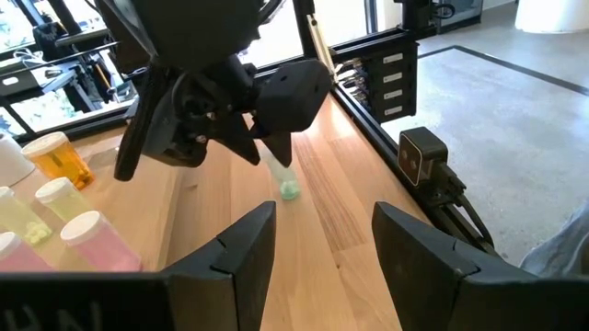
For a time-of-flight sensor at the lens, would the pink bottle at x=88, y=233 or the white cap at x=50, y=142 return its echo earlier? Answer the pink bottle at x=88, y=233 or the white cap at x=50, y=142.
the pink bottle

From the camera's view, is it false that the white cap at x=50, y=142 is to the left of the gripper?
no

From the camera's view, does the pink bottle at x=88, y=233 add to the count of things on the gripper's right side?
no

Would taping a card over the left half of the image leave the white cap at x=50, y=142 mostly uncovered?
no

If only the right half of the picture were kept, would the pink bottle at x=88, y=233 be cropped out?
yes

